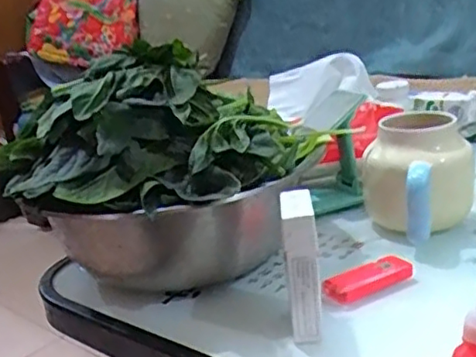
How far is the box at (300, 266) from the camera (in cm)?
44.2
